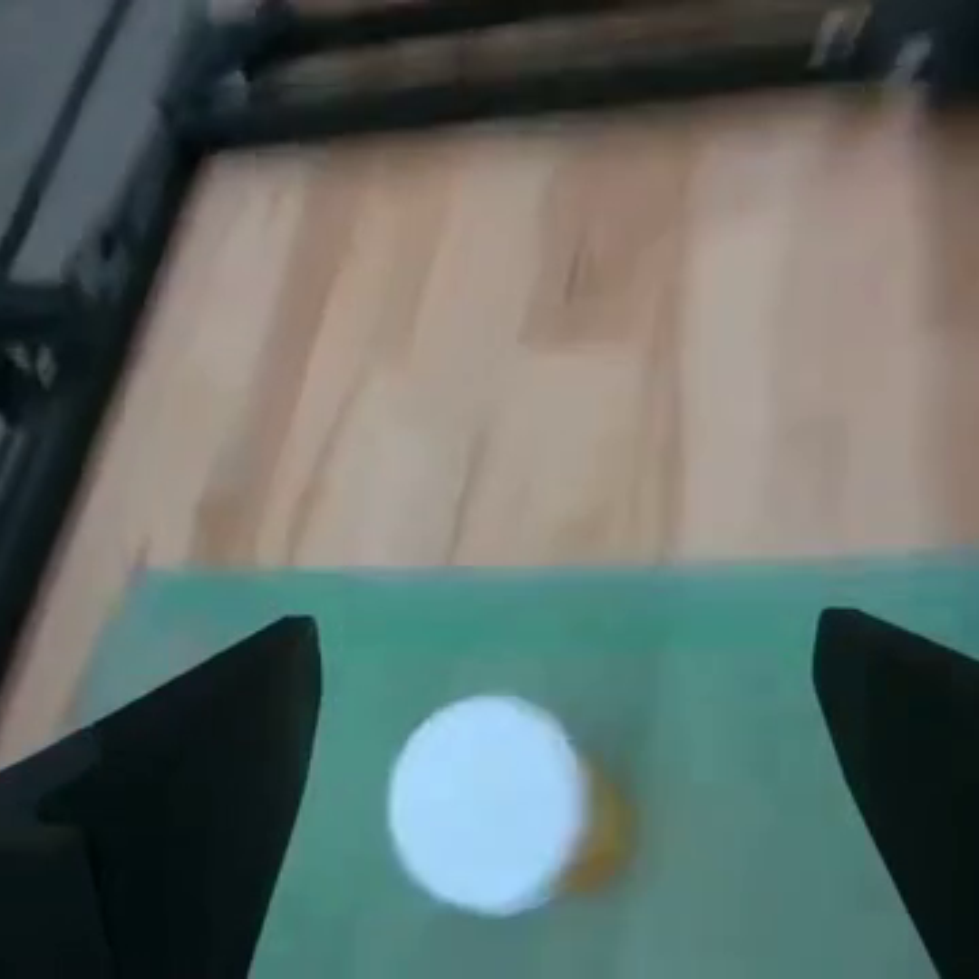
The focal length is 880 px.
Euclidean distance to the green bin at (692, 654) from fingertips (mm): 157
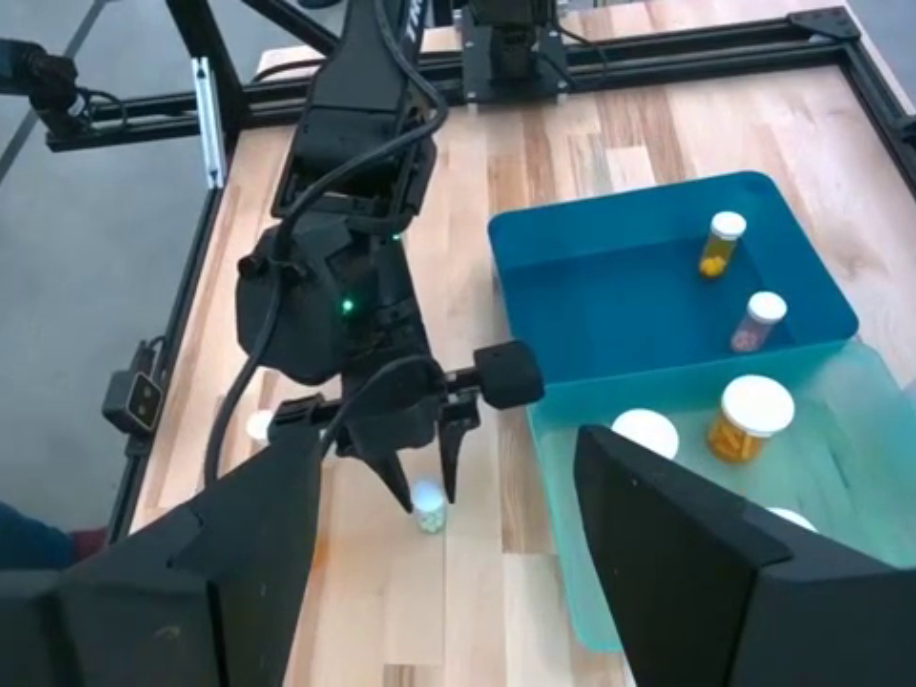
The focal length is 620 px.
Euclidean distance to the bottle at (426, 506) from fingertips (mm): 350
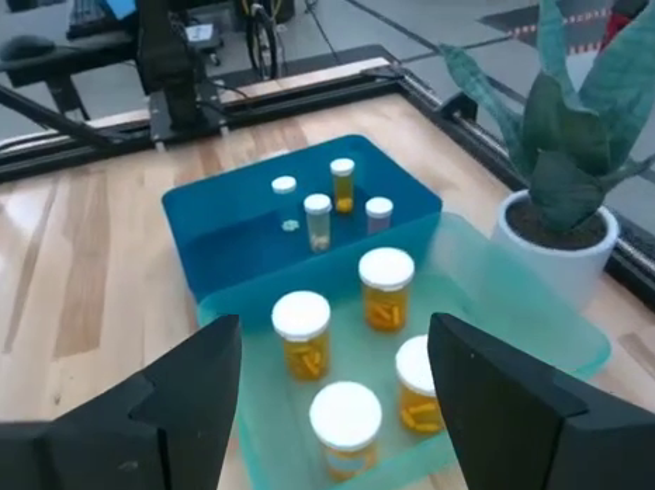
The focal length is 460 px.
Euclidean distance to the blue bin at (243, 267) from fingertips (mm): 402
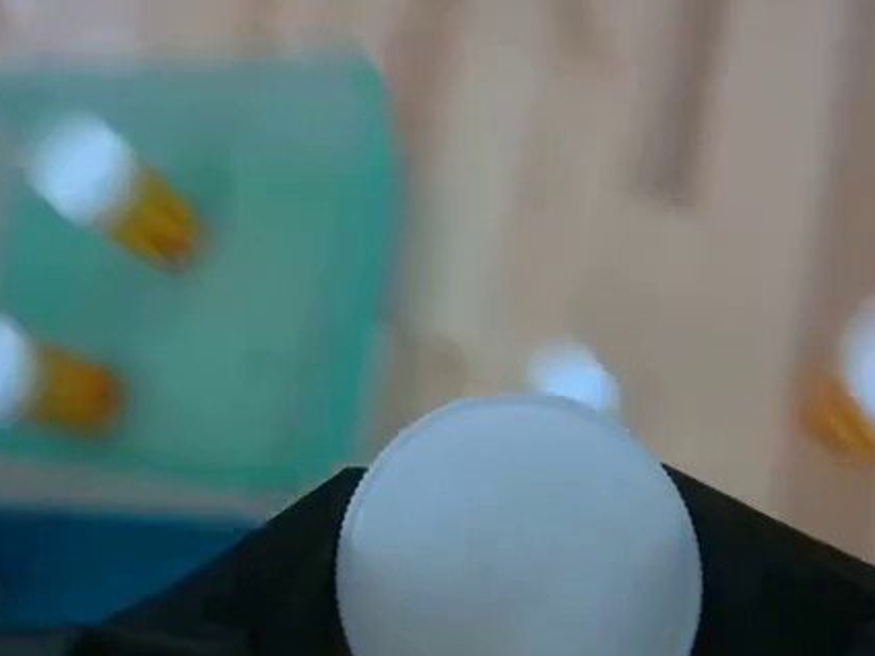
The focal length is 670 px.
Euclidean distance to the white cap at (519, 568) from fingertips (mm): 31
